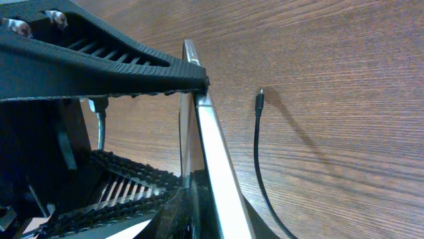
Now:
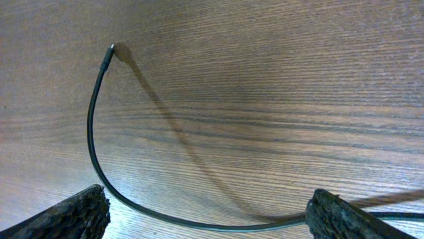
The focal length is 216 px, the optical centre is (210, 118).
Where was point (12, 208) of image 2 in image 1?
hidden
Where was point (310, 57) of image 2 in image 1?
out of view
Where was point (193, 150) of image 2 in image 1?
[356, 197]
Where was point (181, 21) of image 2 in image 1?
[341, 72]
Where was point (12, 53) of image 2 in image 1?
hidden
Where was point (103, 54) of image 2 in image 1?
[250, 96]
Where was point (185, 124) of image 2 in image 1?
[346, 172]
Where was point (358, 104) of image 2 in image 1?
out of view
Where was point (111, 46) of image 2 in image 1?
[261, 91]
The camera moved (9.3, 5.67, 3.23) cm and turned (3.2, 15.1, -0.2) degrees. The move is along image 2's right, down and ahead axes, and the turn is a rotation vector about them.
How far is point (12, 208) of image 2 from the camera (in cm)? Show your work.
Match in image 1: hidden, so can't triangulate
Depth by eye ≈ 28.8 cm
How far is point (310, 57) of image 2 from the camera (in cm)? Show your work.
Match in image 1: out of view, so can't triangulate
Depth by eye ≈ 15.3 cm
